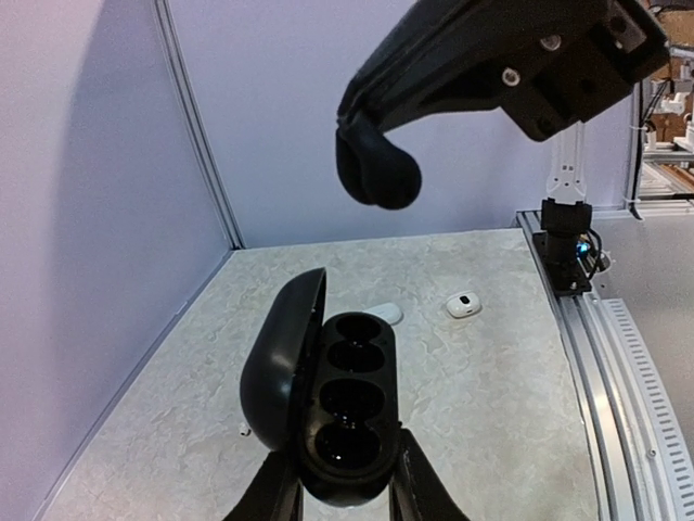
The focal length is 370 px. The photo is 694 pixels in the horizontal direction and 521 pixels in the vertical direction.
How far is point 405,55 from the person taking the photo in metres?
0.07

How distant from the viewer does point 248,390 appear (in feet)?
0.24

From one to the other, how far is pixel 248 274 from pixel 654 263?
0.85m

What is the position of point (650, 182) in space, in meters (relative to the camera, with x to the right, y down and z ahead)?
(0.858, -0.205, 0.776)

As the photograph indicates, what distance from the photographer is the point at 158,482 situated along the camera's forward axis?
1.266 feet

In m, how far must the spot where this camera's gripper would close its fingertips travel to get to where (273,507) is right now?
0.04

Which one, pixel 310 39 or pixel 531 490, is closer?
pixel 531 490

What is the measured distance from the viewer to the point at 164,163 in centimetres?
74.7

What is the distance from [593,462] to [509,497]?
0.342 ft

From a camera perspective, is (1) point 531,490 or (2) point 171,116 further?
(2) point 171,116

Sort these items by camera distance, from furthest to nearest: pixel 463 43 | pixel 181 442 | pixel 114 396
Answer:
pixel 114 396 > pixel 181 442 > pixel 463 43

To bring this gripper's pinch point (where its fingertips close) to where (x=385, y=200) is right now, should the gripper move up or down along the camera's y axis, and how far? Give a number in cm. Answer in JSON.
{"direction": "up", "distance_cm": 6.4}

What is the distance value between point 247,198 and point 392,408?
0.90 m

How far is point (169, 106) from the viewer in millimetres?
760

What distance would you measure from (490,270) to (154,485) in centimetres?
64.3

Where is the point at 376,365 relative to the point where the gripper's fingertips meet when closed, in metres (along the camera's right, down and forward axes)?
(0.010, -0.020, 0.015)

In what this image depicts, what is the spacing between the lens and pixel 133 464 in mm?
414

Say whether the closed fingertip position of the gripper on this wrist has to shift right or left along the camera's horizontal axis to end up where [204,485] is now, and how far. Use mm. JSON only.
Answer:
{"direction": "left", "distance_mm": 175}

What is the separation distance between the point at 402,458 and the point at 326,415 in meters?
0.02

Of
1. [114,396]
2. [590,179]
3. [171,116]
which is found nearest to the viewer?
[114,396]

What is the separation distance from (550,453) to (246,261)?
0.75m

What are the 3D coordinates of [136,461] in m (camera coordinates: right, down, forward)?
(-0.299, 0.296, 0.417)

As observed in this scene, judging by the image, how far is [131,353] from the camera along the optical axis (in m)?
0.62

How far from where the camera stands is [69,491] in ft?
1.21

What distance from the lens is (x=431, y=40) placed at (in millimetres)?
70

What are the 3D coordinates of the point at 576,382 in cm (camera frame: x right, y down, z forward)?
(29.8, 16.2, 39.1)

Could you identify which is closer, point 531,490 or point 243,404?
point 243,404
